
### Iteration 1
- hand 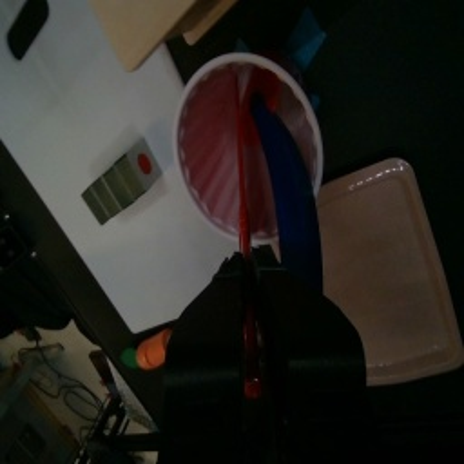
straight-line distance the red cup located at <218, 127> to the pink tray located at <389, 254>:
0.209 m.

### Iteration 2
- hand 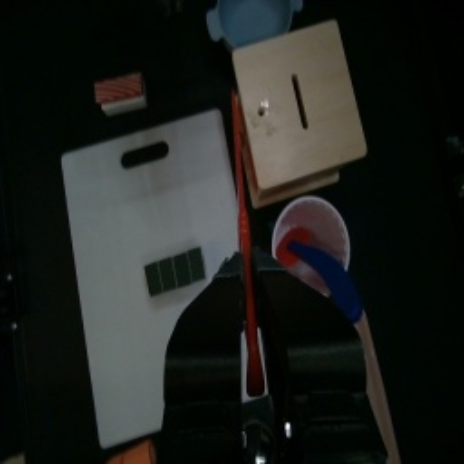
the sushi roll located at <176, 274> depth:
0.458 m.
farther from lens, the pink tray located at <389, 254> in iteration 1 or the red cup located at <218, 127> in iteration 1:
The pink tray.
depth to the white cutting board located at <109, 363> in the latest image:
0.452 m.
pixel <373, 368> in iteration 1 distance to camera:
0.367 m.
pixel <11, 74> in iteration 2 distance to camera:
0.483 m.
